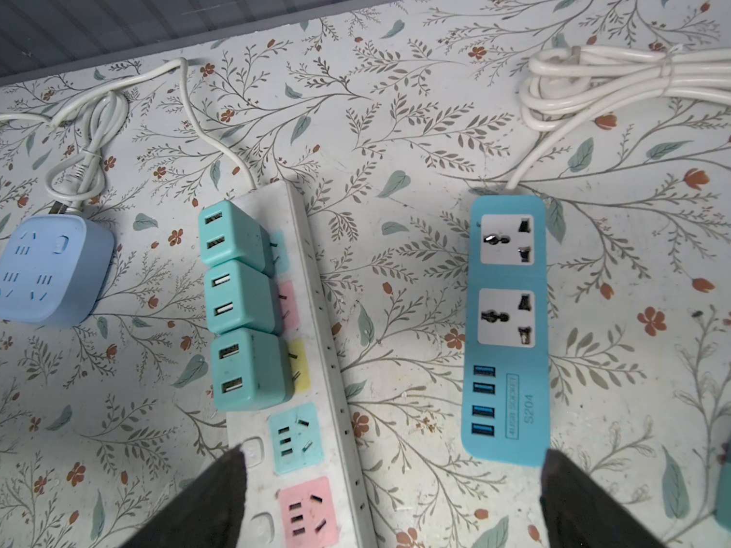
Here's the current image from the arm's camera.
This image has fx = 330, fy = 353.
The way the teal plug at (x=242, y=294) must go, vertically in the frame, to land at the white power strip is up.
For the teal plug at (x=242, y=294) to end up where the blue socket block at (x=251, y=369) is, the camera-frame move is 1.2 cm right, 3.8 cm down and 1.4 cm back.
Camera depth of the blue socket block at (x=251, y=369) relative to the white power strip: closer.
